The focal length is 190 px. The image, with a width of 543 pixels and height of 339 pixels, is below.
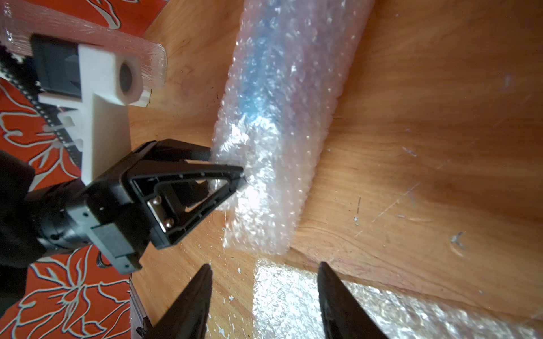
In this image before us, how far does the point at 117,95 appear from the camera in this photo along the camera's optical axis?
0.124 metres

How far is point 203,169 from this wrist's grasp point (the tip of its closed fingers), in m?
0.081

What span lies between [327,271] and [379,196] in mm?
69

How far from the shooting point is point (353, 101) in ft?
0.451

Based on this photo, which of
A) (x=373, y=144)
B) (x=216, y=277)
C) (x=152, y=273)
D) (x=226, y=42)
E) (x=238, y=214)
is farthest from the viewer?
(x=152, y=273)

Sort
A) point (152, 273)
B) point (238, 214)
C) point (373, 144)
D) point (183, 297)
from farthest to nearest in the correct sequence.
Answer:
point (152, 273) > point (238, 214) > point (373, 144) > point (183, 297)

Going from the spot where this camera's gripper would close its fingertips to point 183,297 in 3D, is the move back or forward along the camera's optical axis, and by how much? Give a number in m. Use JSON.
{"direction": "back", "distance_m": 0.023}

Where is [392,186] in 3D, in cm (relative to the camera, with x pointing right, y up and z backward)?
(8.2, -1.3, -12.2)

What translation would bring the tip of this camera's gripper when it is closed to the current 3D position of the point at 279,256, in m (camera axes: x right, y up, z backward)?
(0.013, -0.034, -0.093)

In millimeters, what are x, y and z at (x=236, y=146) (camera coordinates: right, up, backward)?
(-22, 13, -141)

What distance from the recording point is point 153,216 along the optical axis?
0.140 metres

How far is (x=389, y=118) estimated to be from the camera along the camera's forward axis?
0.122 metres

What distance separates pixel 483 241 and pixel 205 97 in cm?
30.6

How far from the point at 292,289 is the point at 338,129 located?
0.464 ft

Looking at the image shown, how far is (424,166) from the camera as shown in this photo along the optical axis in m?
0.111

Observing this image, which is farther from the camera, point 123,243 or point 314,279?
point 314,279

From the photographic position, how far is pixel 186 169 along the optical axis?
140mm

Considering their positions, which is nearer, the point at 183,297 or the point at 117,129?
the point at 183,297

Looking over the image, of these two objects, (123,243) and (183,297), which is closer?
(183,297)

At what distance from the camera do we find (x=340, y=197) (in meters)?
0.146

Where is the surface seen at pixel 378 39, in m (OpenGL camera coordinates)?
(0.074, 0.078, -0.125)

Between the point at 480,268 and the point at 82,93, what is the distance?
0.809 feet

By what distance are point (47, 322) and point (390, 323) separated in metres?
0.907

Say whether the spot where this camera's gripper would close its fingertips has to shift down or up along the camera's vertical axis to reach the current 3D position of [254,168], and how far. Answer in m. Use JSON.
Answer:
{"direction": "up", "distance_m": 0.049}

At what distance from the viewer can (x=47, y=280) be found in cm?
55.4

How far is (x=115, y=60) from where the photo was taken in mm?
120

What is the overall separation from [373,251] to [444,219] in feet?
0.146
